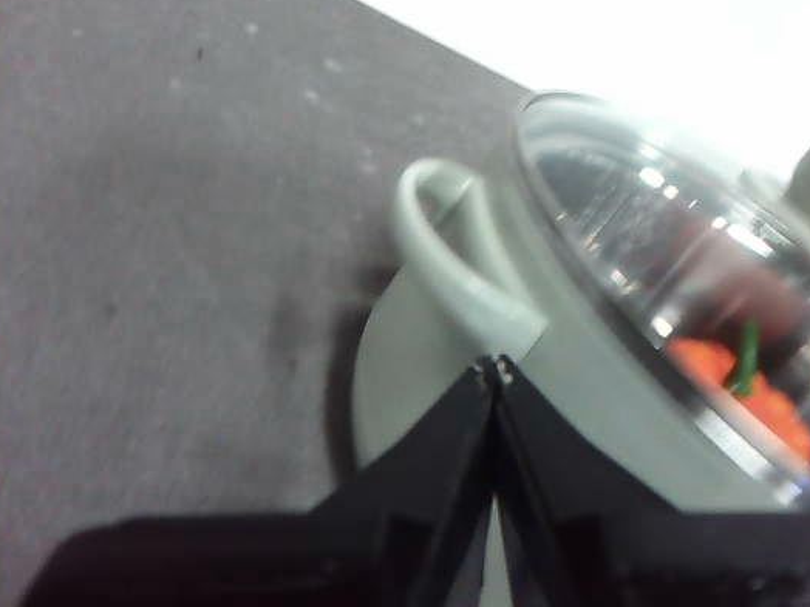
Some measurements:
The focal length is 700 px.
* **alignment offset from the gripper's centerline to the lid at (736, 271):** 0.11 m right, then 0.06 m down
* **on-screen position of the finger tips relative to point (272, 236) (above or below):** below
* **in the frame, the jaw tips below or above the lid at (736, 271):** below
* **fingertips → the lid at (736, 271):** 0.22 m
